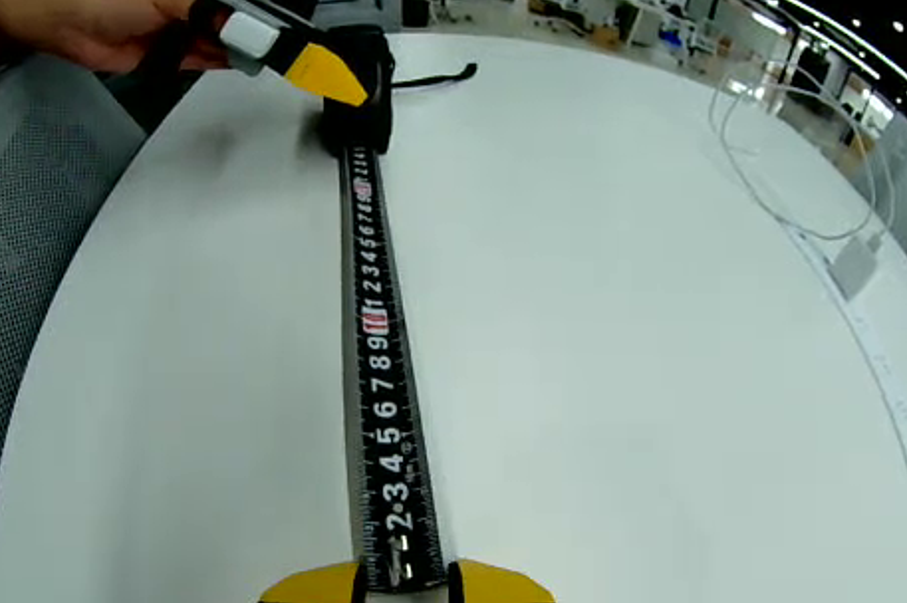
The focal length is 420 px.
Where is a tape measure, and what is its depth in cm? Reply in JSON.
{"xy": [399, 548], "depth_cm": 11.3}
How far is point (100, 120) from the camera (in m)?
0.261
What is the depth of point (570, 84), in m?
0.369
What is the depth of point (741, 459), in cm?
14.8
